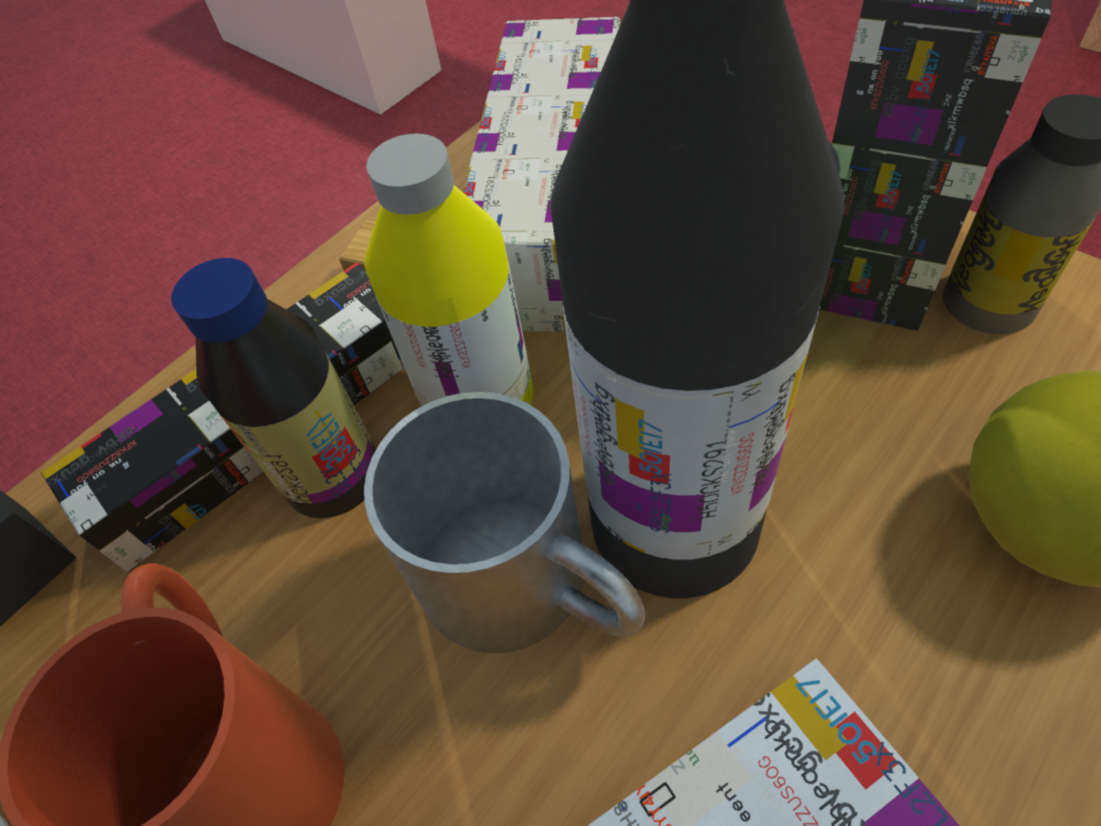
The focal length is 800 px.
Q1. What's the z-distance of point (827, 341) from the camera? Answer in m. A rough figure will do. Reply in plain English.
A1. Close to 0.41 m.

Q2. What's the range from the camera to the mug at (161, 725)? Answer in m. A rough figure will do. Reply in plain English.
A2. The mug at (161, 725) sits about 0.30 m away.

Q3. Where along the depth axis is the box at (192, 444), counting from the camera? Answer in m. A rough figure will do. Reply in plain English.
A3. About 0.36 m.

